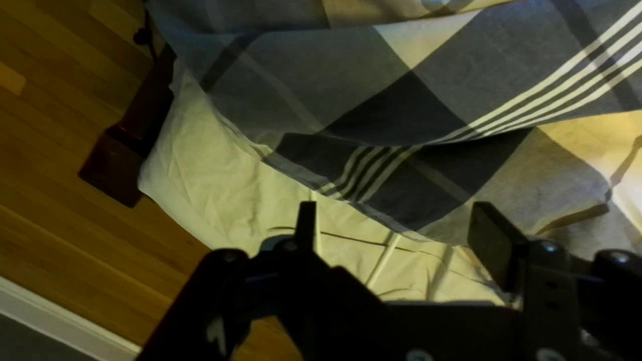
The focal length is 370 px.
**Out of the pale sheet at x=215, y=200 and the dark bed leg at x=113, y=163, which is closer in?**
Closer: the pale sheet

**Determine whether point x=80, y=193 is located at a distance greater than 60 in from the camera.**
No

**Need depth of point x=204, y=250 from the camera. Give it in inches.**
Approximately 49 in.

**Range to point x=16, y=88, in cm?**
That's 102 cm.

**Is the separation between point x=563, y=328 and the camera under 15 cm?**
Yes

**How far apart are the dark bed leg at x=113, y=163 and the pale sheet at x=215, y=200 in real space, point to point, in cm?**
About 21 cm, straight-line.

